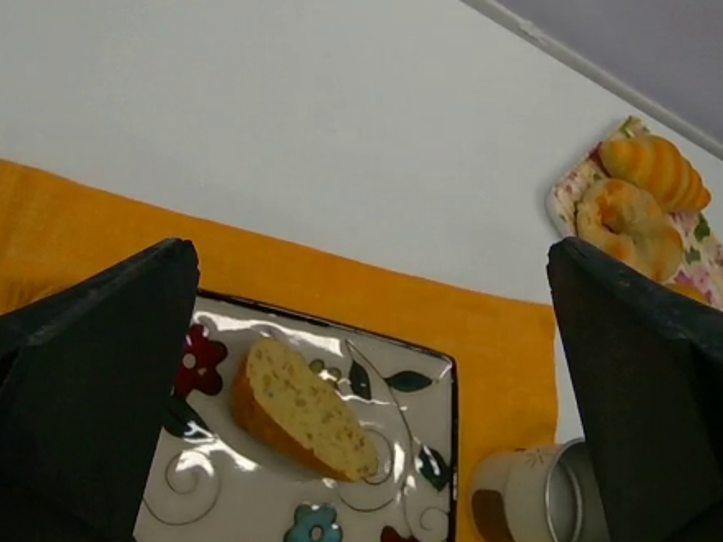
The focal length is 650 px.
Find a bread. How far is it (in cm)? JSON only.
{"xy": [285, 404], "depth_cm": 34.6}
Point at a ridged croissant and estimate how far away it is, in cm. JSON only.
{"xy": [646, 160], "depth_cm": 63.1}
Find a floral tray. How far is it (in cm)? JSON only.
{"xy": [709, 270], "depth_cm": 70.3}
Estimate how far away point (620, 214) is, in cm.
60.1
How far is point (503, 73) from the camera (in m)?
0.626
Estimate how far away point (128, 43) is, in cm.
41.3
